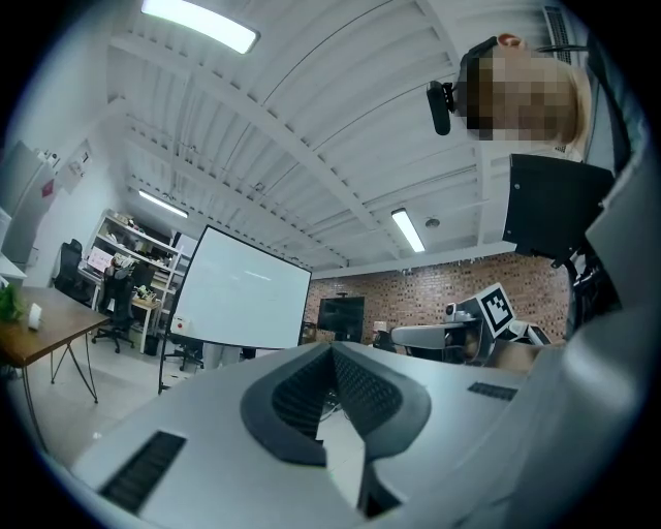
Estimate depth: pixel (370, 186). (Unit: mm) Around 2602 mm.
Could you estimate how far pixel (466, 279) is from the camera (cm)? About 311.3 cm from the camera.
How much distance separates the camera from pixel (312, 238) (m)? Roughly 4.550 m from the viewpoint.
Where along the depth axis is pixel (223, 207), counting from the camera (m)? Pixel (223, 207) sits about 3.538 m away.
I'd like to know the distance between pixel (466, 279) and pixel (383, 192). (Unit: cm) I'd say 292.5 cm.
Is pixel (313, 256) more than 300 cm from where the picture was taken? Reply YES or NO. YES.
